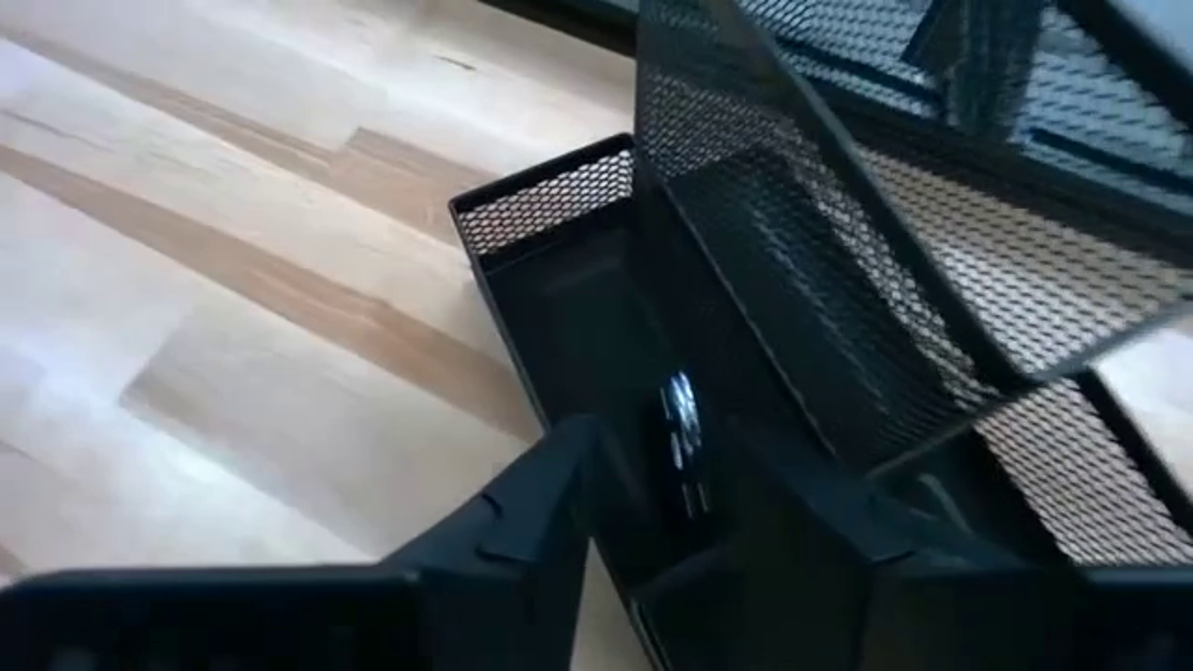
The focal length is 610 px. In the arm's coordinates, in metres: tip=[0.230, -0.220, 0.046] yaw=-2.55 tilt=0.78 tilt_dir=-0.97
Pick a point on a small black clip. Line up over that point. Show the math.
Small black clip: pixel (681, 448)
Spot straight below the gripper: (652, 497)
Error right in the picture ≈ 0.008 m
Error up in the picture ≈ 0.012 m
Picture right, in the arm's axes = (cos(yaw), sin(yaw)) = (cos(-2.55), sin(-2.55)) = (-0.830, -0.558)
Picture up, in the arm's axes = (-sin(yaw), cos(yaw)) = (0.558, -0.830)
Move = error right × picture right + error up × picture up = 0.008 × (-0.830, -0.558) + 0.012 × (0.558, -0.830) = (0.000, -0.014) m
New position = tip + move = (0.230, -0.220) + (0.000, -0.014) = (0.230, -0.234) m
Distance to move = √(0.000² + (-0.014)²) = 0.014 m
Lined up to begin with (within 0.02 m)? 0.014 < 0.02, so yes
